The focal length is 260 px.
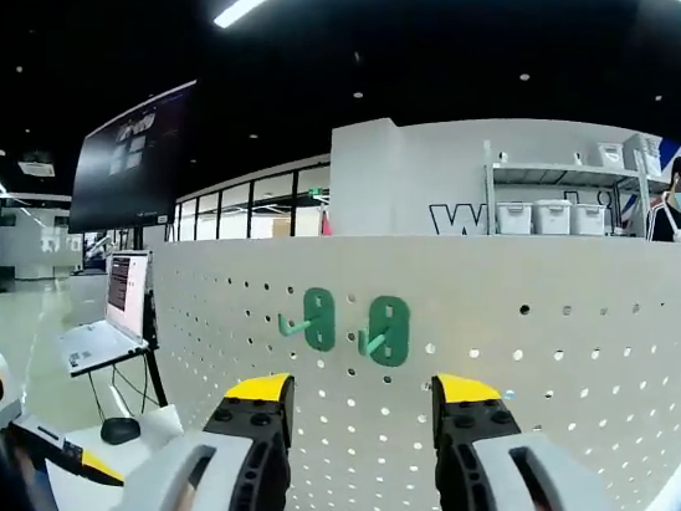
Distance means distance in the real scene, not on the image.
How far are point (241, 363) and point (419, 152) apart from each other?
2.77m

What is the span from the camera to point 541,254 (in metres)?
0.11

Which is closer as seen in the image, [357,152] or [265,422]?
[265,422]

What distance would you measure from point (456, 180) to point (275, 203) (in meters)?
2.79

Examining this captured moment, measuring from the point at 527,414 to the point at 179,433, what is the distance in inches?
22.56

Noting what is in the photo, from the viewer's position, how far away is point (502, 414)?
66 millimetres

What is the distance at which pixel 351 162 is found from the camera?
9.063 ft

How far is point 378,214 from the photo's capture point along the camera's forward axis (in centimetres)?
262.7

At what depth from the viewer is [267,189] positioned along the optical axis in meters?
4.14

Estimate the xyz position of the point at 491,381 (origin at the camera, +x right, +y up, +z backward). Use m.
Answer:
(0.085, -0.073, -0.120)

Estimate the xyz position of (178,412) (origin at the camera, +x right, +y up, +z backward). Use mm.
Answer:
(-305, -286, -352)

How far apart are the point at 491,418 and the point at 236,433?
0.267 feet

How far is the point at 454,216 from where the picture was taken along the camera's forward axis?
2.39m

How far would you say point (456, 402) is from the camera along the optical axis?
8.0cm

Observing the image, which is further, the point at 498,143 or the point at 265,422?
the point at 498,143

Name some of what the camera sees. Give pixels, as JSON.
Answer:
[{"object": "laptop", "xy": [109, 318]}]

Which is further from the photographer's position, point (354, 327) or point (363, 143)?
point (363, 143)

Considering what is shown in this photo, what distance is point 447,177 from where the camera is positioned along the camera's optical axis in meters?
2.41
